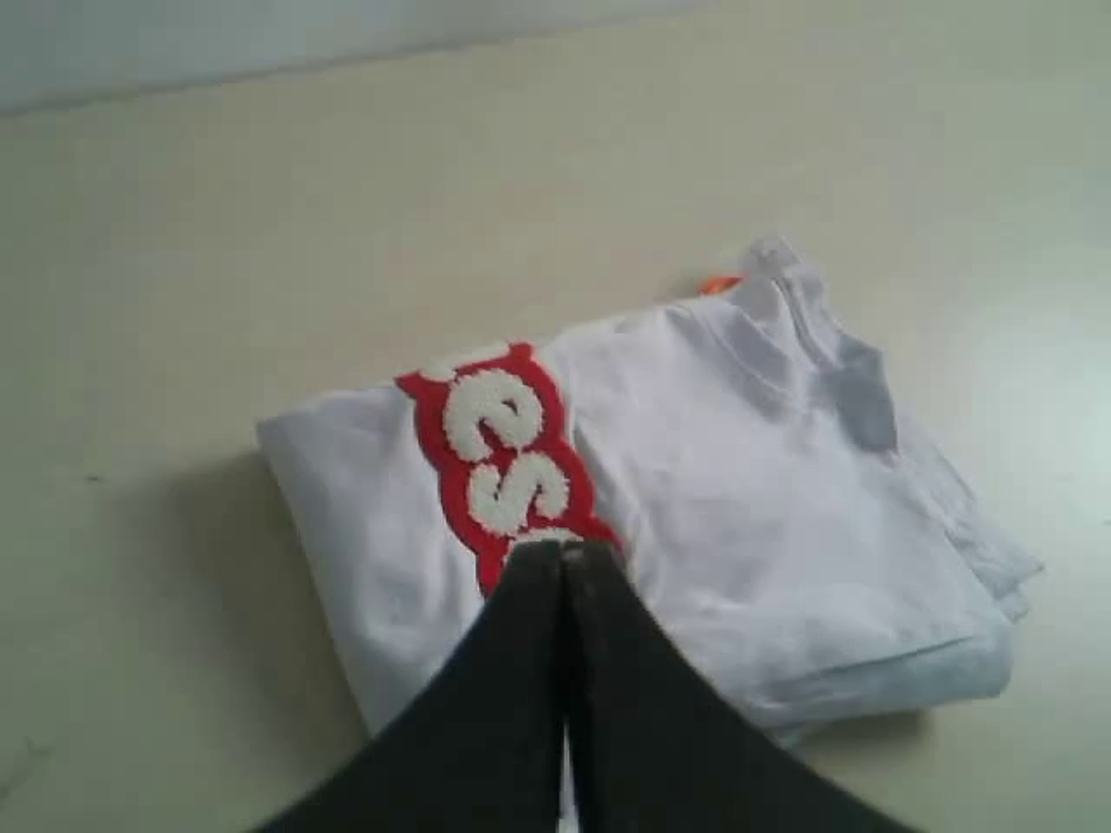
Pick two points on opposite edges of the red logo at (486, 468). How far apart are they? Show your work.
Physical size ≈ 6.3 cm
Endpoints: (440, 487), (568, 437)
Apparent size = √((568 − 440)² + (487 − 437)²) = 137 px
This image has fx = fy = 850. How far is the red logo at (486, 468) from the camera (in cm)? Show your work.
Distance from the camera = focal length × physical size ÷ apparent size = 850 × 6.3 ÷ 137 = 39.1 cm
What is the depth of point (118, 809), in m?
0.310
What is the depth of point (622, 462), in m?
0.398
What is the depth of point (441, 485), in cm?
36.4
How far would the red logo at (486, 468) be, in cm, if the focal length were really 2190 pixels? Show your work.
Distance from the camera = focal length × physical size ÷ apparent size = 2190 × 6.3 ÷ 137 = 100.7 cm
